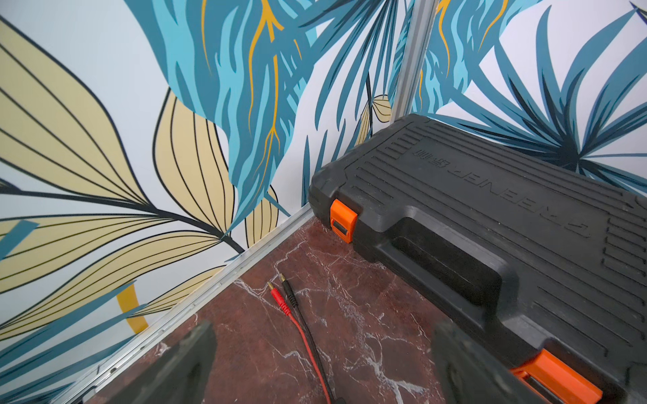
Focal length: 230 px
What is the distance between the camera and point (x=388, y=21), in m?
0.376 m.

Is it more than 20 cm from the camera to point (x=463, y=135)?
yes

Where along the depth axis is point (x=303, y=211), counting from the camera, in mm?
The depth is 420 mm.

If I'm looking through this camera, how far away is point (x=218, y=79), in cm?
I'd say 21.9 cm.

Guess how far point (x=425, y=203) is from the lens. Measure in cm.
Approximately 26.6 cm.

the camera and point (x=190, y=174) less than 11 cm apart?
no

